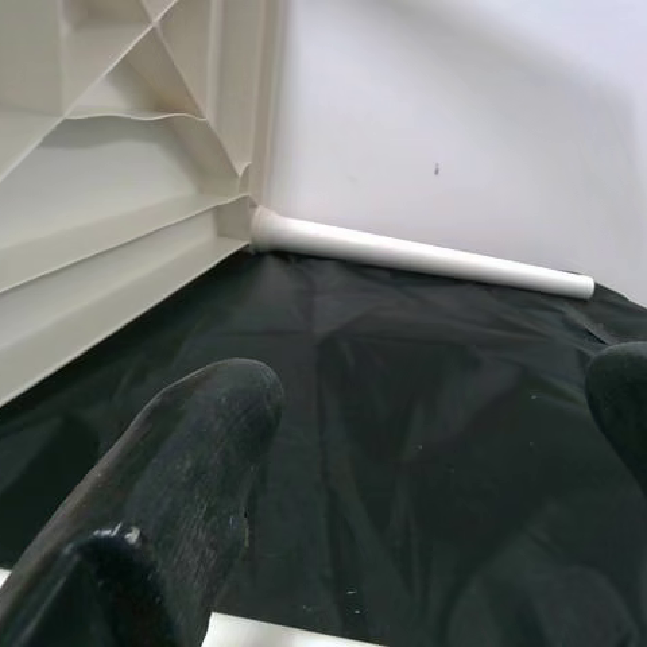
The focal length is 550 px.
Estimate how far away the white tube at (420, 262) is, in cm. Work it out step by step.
Real size ≈ 38.8 cm
Endpoints: (252, 227), (588, 298)
Apparent size = √((588 - 252)² + (298 - 227)²) = 343 px
Distance = focal length · real size / apparent size = 550 · 38.8 / 343 = 62.2 cm
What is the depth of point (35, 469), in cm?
21.6
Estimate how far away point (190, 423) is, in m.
0.071
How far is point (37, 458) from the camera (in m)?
0.222
